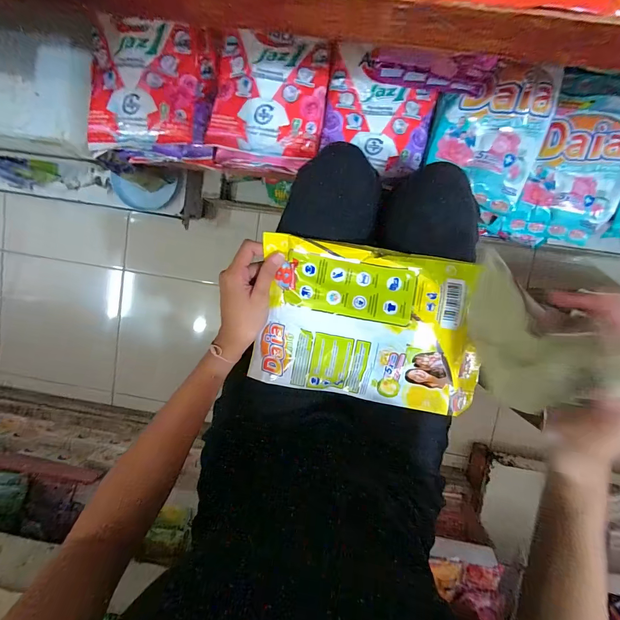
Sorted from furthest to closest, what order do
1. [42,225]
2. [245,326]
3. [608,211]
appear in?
[42,225] → [608,211] → [245,326]

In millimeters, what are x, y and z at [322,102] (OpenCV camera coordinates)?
(17, -296, 467)

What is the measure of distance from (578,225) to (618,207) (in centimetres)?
5.1

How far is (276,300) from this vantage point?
0.382m

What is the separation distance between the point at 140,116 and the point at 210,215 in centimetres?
58.3

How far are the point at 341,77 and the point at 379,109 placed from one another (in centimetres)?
7.3

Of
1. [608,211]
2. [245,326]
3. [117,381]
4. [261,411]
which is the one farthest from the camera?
[117,381]

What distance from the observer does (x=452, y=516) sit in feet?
2.905

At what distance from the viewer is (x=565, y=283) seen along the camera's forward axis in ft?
3.103

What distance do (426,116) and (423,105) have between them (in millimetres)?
16

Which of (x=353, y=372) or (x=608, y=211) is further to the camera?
(x=608, y=211)

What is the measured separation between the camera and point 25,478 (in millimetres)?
749

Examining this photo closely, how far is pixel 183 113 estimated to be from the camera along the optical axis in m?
0.458

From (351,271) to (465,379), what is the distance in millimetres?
182

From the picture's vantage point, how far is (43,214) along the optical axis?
125.1 cm

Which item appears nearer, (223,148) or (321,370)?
(321,370)

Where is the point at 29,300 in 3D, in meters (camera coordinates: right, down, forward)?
(-1.166, -0.039, 1.363)

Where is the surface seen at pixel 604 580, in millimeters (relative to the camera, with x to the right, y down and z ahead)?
(226, 208, 252)

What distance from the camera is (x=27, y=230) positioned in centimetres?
122.8

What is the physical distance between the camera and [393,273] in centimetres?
35.2

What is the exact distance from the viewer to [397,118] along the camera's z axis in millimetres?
468

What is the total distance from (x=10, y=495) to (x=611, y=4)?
1.128 metres
